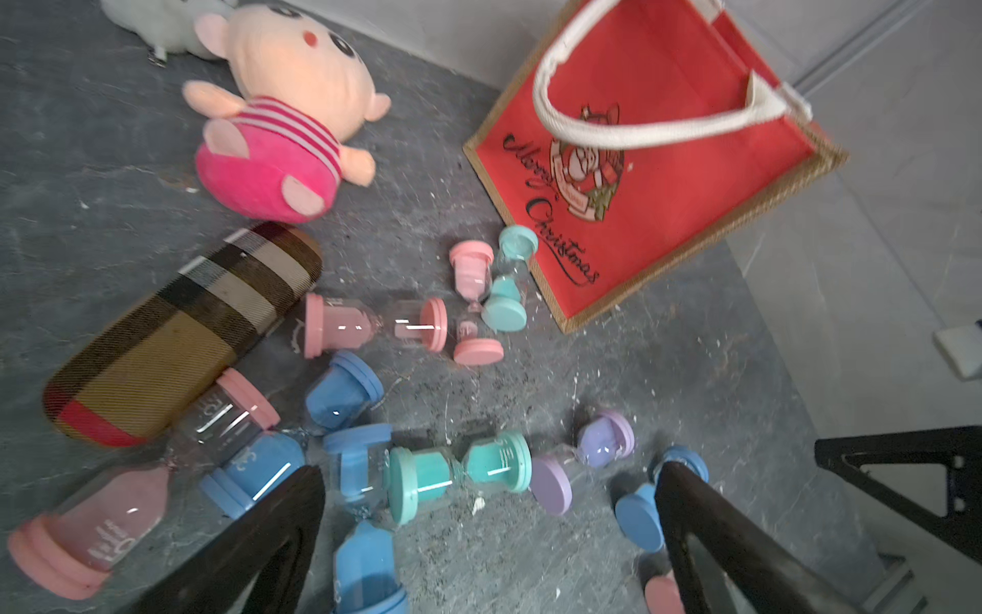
Which sideways direction should the gripper take to line up with the teal hourglass at (459, 474)? left
To place the plaid case at (180, 341) at the teal hourglass at (459, 474), which direction across the image would it travel, left or right? right
Looking at the frame, which way is the teal hourglass at (459, 474) from the plaid case at (180, 341), up or down? down
